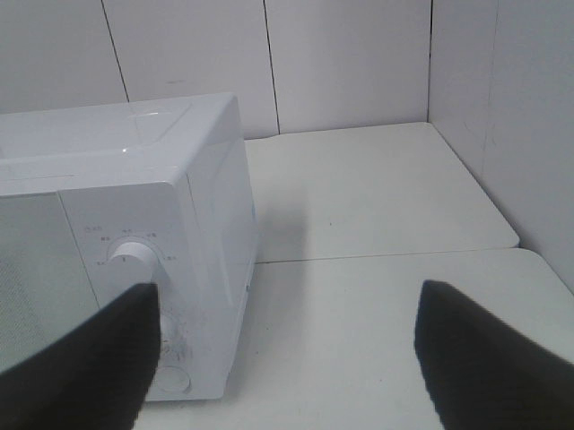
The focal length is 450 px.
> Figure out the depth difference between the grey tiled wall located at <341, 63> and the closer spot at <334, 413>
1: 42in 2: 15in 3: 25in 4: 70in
3
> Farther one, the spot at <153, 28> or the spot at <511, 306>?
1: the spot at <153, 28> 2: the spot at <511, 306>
1
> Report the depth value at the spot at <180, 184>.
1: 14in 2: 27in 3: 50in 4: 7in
1
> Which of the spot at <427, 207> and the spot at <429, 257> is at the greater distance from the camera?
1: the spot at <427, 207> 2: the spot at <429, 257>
1
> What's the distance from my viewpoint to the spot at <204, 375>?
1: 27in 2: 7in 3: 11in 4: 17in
4
